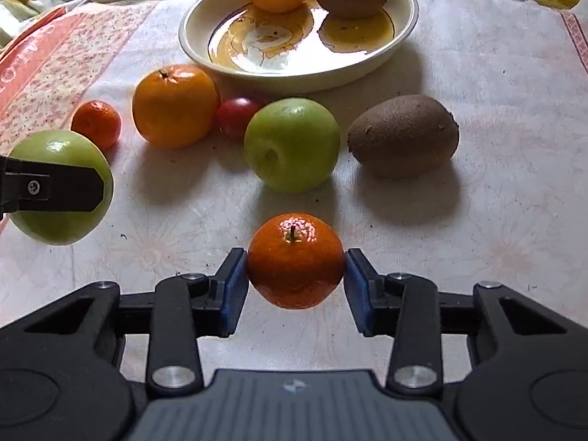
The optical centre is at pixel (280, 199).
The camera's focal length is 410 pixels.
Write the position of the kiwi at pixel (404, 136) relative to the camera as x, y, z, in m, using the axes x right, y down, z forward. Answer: (0.062, -0.013, 0.218)
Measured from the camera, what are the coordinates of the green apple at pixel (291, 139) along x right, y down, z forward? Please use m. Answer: (0.000, -0.011, 0.215)
